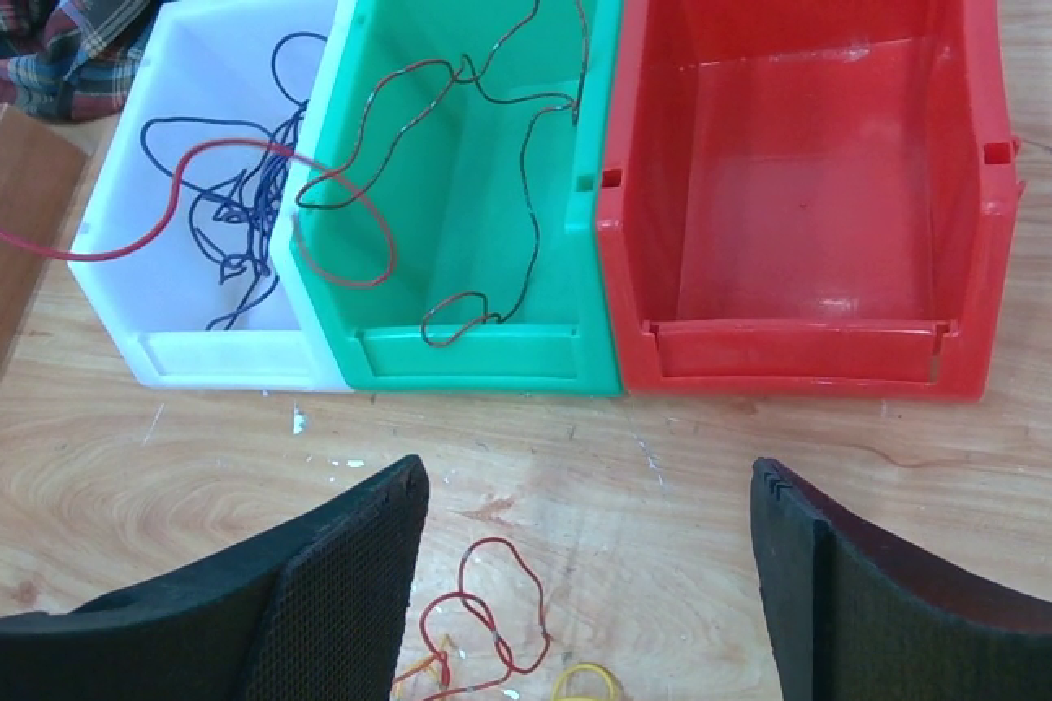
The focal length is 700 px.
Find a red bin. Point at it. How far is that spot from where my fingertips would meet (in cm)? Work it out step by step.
Where the fingertips would meet: pixel (589, 478), depth: about 14.9 cm
Red bin: pixel (813, 187), depth: about 29.1 cm
Forward = object depth - fingertip depth = 29.1 - 14.9 = 14.2 cm
Right of the fingertips: about 8.8 cm
Down from the fingertips: about -10.2 cm
Total distance = sqrt(forward^2 + right^2 + down^2) = sqrt(14.2^2 + 8.8^2 + (-10.2)^2) = 19.6 cm
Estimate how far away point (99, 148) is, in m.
0.450
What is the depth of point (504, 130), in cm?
34.7
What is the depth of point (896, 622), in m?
0.074
